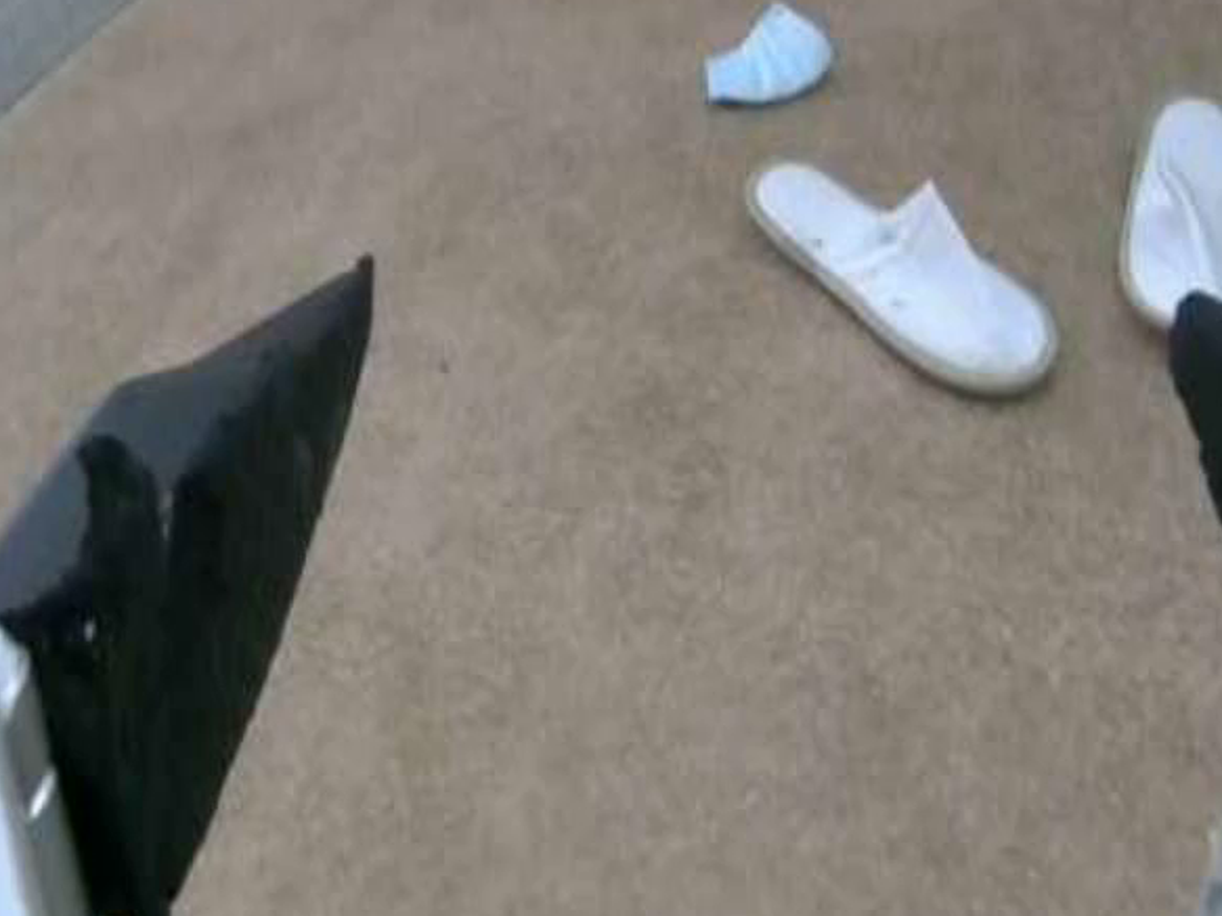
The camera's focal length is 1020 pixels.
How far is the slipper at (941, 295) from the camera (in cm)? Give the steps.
Real size ≈ 23.9 cm
Edges: (797, 163), (1036, 381)
Size in pixels = √((1036 − 797)² + (381 − 163)²) = 323 px
Distance from the camera = focal length × real size / size in pixels = 1020 × 23.9 / 323 = 75.5 cm
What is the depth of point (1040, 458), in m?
0.636
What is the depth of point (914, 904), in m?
0.462
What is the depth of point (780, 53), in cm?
94.8
